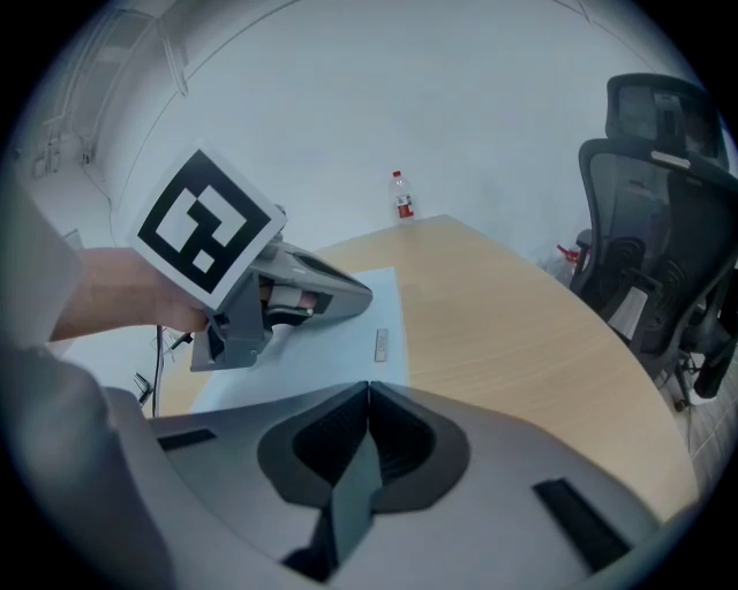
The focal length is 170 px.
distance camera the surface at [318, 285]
Estimated at 5 inches.
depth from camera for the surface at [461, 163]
It's 24 inches away.
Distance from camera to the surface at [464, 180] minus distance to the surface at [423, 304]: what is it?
The surface at [464, 180] is 15 inches farther back.
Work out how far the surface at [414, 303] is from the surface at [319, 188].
29 inches or so.
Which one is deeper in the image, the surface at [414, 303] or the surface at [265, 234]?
Probably the surface at [414, 303].
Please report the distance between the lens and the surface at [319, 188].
28 inches or so.
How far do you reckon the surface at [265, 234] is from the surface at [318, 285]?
That's roughly 2 inches.
